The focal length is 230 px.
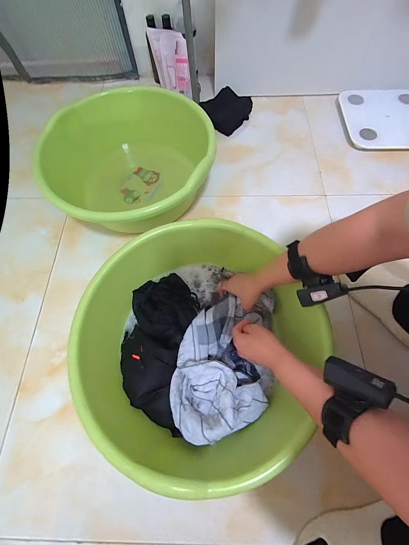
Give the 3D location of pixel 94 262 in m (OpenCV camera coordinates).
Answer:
(-0.313, -0.029, 0.641)

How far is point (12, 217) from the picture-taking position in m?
0.699

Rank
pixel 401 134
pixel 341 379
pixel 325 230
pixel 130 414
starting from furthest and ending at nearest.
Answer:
1. pixel 401 134
2. pixel 130 414
3. pixel 325 230
4. pixel 341 379

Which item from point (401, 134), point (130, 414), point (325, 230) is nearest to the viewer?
point (325, 230)

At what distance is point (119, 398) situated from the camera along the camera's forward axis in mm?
438

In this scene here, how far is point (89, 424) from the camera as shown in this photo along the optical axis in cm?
35.4

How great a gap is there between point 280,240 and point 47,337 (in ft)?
2.222

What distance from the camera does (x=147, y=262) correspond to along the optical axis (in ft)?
1.744

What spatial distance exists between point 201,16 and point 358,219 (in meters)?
0.929

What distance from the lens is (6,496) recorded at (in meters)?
0.449

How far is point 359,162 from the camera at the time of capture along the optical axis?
28.64 inches

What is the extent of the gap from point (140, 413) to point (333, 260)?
445 millimetres

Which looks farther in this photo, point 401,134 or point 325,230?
point 401,134

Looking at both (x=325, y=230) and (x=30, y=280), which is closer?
(x=325, y=230)

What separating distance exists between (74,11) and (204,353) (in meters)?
1.162

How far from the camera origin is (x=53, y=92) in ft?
3.014

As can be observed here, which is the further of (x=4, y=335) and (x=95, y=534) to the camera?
(x=4, y=335)

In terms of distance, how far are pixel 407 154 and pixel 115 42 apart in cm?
109.0

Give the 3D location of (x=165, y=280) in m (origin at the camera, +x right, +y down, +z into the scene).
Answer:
(-0.095, 0.019, 0.555)

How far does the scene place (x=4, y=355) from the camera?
550 mm

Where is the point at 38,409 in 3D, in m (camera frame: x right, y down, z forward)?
(-0.374, 0.308, 0.509)

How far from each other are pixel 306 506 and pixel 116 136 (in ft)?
3.386

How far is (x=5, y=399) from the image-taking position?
0.517 meters
